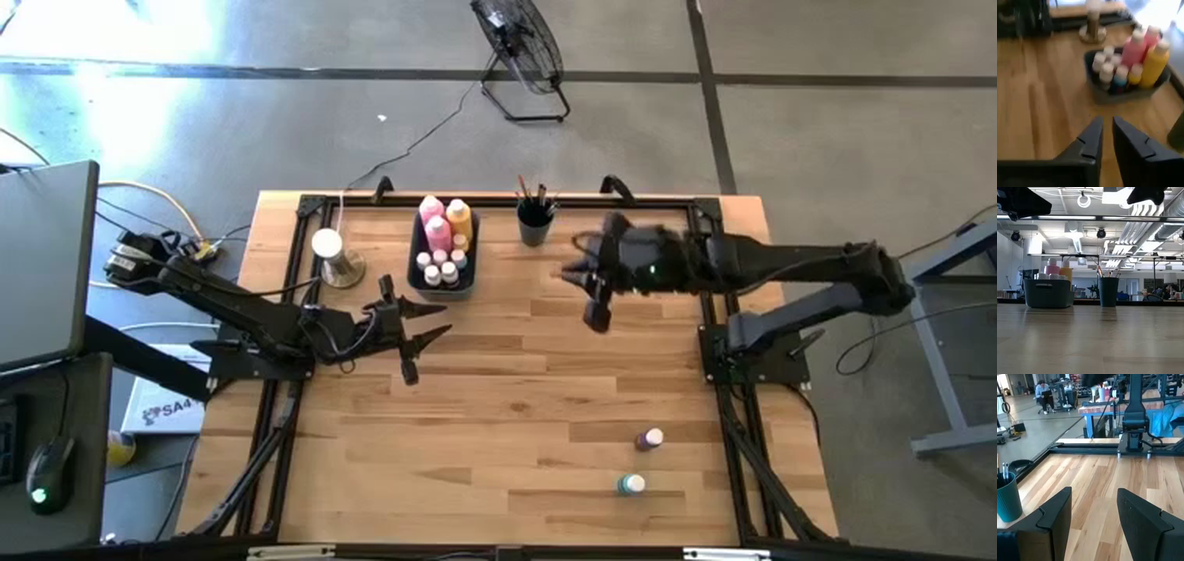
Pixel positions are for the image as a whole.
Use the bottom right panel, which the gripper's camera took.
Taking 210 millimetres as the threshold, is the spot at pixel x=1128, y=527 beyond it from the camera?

nope

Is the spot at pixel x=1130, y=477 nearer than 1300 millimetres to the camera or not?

yep

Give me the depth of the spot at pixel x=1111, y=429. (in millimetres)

That's 2780 millimetres.

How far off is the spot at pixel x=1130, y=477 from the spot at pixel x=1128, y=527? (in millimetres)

I'd say 452 millimetres.

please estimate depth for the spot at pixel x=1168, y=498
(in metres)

That's 0.430 metres.

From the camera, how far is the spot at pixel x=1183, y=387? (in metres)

About 2.088 metres from the camera.

